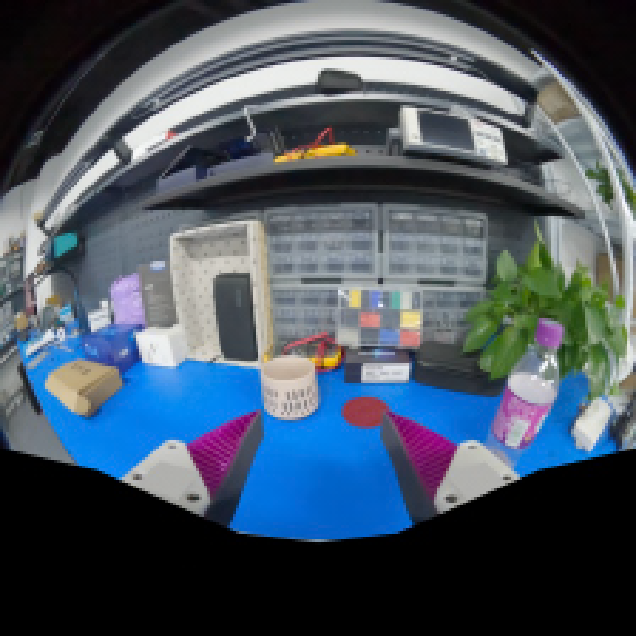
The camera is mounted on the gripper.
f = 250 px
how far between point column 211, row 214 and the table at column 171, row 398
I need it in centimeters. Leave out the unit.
62.5

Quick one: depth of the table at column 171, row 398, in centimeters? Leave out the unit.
45.1

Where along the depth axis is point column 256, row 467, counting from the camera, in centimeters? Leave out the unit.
30.2

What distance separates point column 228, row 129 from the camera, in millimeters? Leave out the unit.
509

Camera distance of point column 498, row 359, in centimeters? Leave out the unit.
34.3

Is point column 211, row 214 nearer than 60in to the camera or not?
yep

